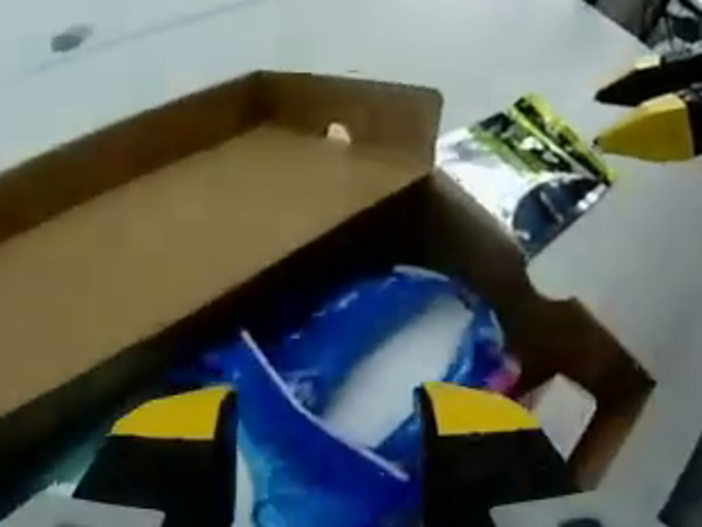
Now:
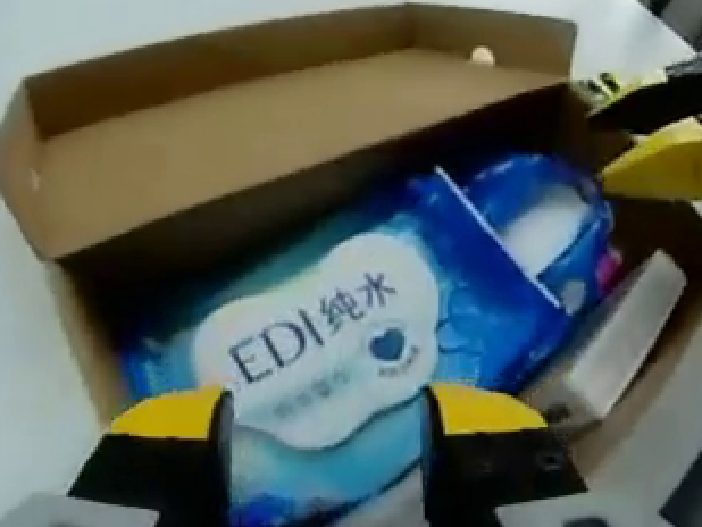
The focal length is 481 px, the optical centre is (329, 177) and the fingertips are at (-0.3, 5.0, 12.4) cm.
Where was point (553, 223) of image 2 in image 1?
[424, 349]
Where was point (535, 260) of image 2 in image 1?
[379, 422]
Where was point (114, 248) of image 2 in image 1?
out of view
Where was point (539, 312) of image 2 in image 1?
[376, 489]
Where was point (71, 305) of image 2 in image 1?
out of view
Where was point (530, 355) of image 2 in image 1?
out of view
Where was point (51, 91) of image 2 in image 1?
out of view
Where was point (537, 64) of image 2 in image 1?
[400, 142]
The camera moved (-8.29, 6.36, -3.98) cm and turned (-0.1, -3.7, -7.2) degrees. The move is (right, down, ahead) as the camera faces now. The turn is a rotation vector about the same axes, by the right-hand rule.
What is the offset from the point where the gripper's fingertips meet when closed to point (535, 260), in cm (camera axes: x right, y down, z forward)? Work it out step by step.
In image 1: (379, 422)
Lens distortion: too large to triangulate
Estimated depth ~ 23.2 cm
Right of the camera ~ 10.7 cm
Down from the camera ~ 4.3 cm
From the fingertips = (right, down, depth) - fingertips = (10.7, 4.3, 23.2) - (-0.3, 5.0, 12.4) = (11.0, -0.7, 10.8) cm
Between the fingers? no
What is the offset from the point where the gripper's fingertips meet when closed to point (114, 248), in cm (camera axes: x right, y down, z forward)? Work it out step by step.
In image 1: out of view, so can't triangulate
Estimated depth ~ 15.3 cm
Right of the camera ~ -7.4 cm
Down from the camera ~ 2.5 cm
From the fingertips = (right, down, depth) - fingertips = (-7.4, 2.5, 15.3) - (-0.3, 5.0, 12.4) = (-7.1, -2.5, 2.9) cm
Between the fingers? no
